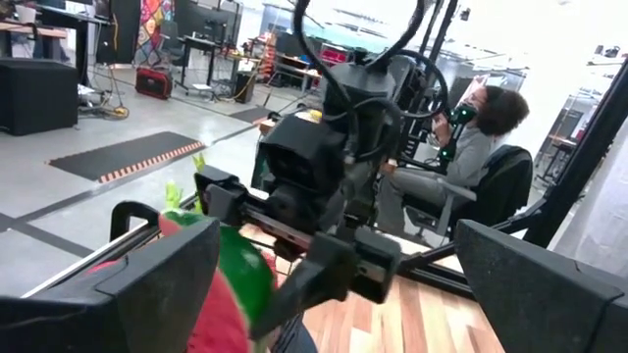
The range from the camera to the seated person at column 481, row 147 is 174.8 centimeters.
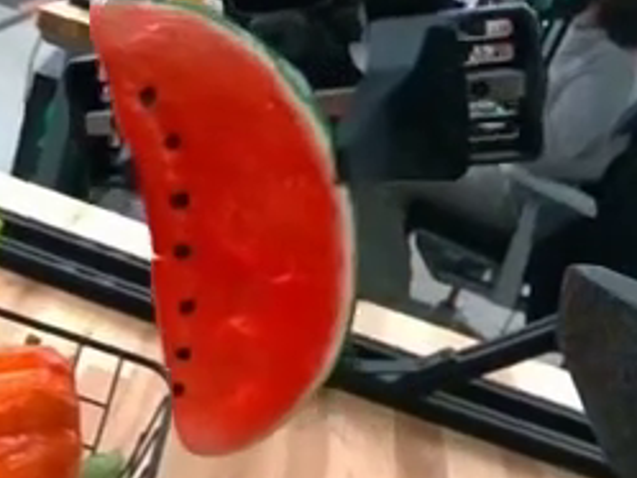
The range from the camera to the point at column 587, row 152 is 181.4 centimeters.
